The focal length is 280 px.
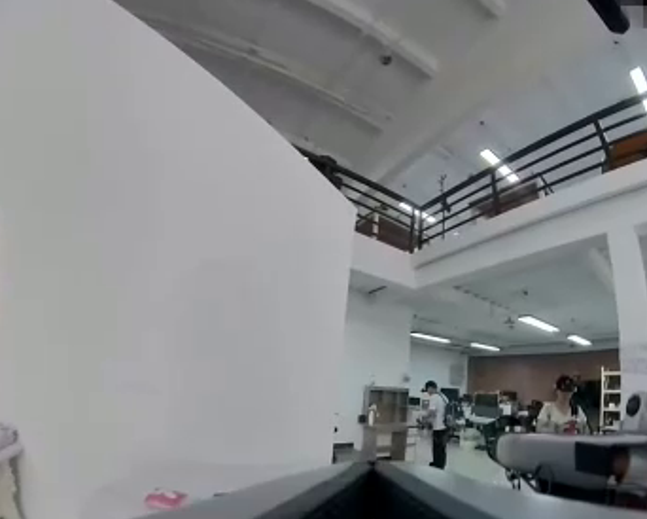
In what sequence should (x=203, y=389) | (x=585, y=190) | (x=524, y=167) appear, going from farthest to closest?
(x=524, y=167)
(x=585, y=190)
(x=203, y=389)

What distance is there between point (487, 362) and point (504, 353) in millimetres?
426

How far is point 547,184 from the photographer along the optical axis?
2580 mm

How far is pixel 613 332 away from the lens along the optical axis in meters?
3.766

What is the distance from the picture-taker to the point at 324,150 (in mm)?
6420

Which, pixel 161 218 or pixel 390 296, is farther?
pixel 390 296

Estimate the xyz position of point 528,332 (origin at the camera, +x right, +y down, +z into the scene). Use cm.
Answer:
(395.7, 125.9, 453.8)

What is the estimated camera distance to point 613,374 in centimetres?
344.1

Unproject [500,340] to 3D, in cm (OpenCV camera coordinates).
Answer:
(347.1, 147.2, 479.3)

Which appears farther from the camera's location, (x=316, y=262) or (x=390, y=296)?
(x=390, y=296)

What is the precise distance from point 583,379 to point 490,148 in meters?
5.133

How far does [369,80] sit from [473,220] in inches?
127.37

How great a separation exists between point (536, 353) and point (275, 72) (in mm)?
7340

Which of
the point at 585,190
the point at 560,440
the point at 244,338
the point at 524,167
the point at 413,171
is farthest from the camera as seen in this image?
the point at 413,171

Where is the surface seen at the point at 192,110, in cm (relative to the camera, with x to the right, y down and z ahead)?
(-62.3, -71.4, 131.8)

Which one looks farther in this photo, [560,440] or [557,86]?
[557,86]

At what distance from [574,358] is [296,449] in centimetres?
611.9

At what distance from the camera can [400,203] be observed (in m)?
4.024

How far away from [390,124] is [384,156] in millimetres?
711

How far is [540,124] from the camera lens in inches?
176.06

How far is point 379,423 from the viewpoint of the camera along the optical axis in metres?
3.807

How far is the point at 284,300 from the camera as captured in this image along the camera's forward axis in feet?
4.025

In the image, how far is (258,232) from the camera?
127.3 centimetres
